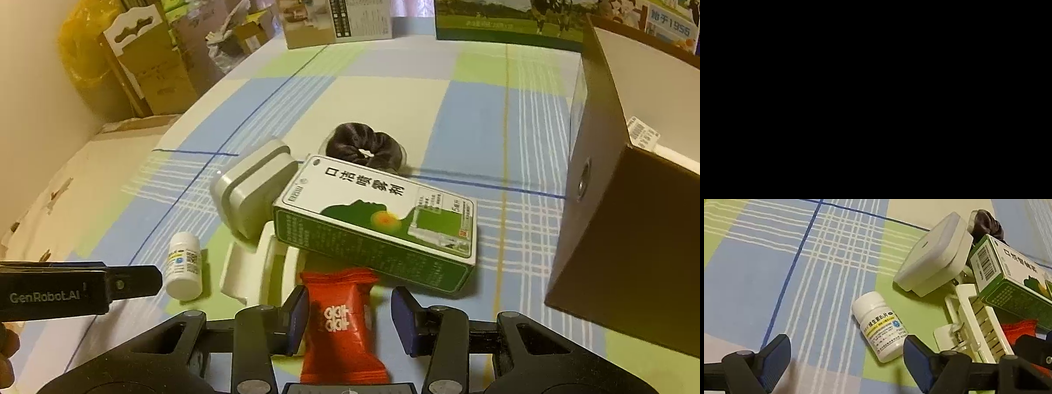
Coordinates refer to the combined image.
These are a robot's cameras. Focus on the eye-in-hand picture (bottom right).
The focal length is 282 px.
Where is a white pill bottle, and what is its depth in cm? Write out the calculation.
Pixel: (879, 330)
Edges: (863, 336), (897, 316)
Size in pixels = sqrt((897 - 863)^2 + (336 - 316)^2) = 39 px
Physical size: about 2.7 cm
Distance from the camera = focal length * physical size / size in pixels = 282 * 2.7 / 39 = 19.5 cm
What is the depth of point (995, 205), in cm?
35.3
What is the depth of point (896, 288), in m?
0.24
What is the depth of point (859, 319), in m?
0.20
